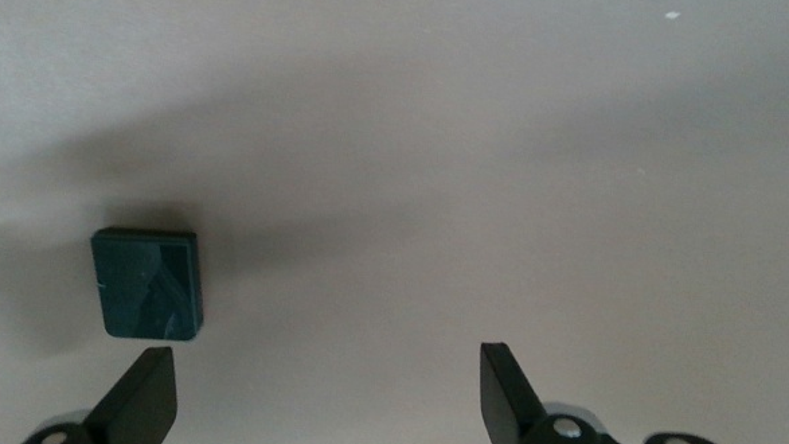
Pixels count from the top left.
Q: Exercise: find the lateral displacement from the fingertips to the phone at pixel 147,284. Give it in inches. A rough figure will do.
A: left by 6 in
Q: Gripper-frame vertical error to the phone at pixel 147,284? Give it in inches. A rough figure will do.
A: down by 2 in
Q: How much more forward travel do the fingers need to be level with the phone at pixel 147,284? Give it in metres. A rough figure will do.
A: 0.21 m
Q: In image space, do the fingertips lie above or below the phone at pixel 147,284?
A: below
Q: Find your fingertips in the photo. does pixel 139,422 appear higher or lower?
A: lower
